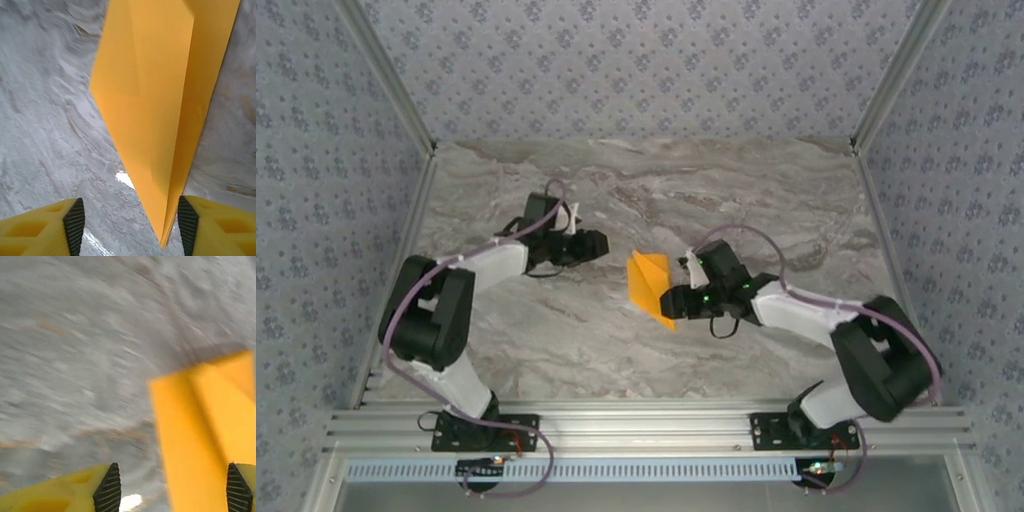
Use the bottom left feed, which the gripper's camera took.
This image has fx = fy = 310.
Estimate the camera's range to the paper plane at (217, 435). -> Approx. 0.198 m
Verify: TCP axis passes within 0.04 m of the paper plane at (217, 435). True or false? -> False
